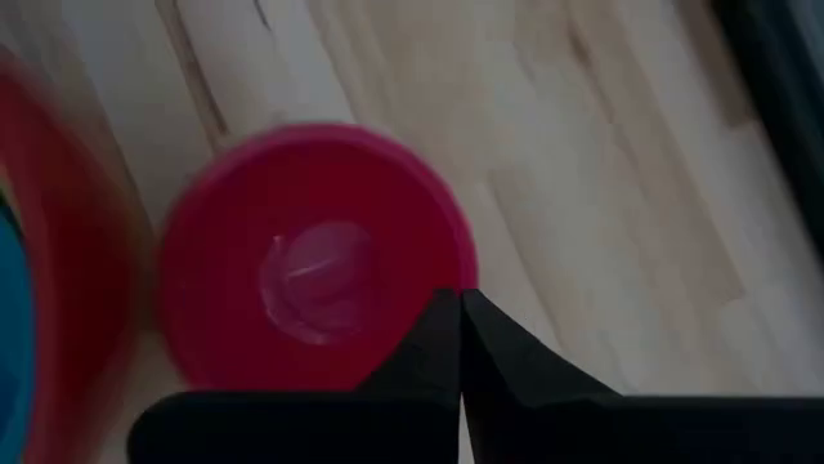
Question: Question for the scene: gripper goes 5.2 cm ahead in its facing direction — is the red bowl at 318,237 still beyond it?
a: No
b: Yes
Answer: b

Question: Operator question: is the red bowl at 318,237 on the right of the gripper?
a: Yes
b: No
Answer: b

